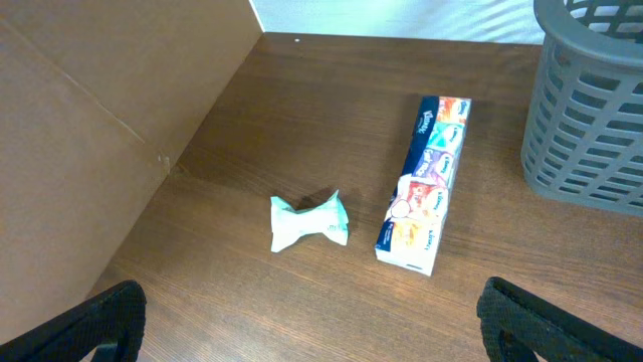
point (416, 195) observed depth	17.1 in.
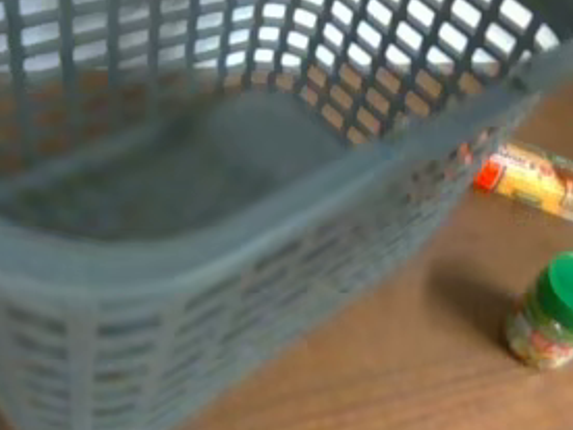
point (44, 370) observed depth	10.7 in.
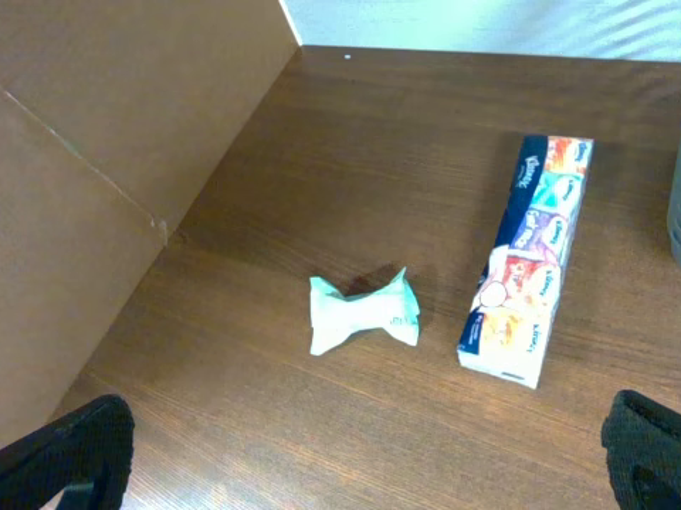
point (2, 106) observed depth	18.7 in.
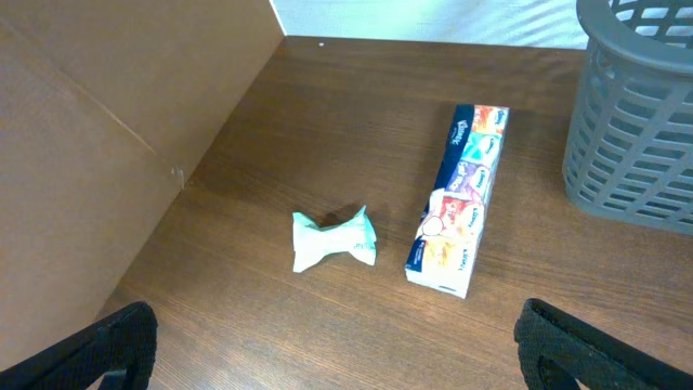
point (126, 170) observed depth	21.8 in.
